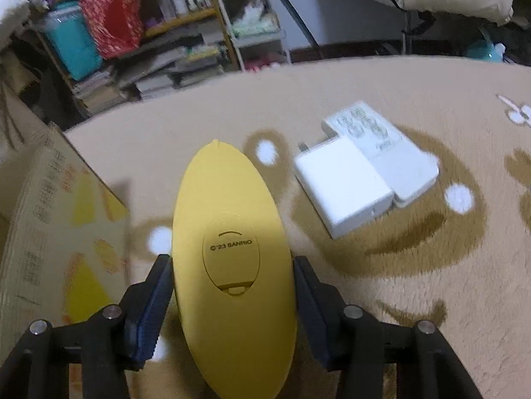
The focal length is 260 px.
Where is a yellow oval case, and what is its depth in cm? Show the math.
Pixel: (233, 280)
Edges: (175, 281), (292, 269)
Apparent span = √((292 − 175)² + (281 − 269)²) = 118 px
Physical span ≈ 5.4 cm
Depth = focal length × physical span / apparent span = 260 × 5.4 / 118 = 11.9 cm
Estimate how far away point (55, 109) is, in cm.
99.3
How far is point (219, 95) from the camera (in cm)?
32.8
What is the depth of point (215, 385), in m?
0.089
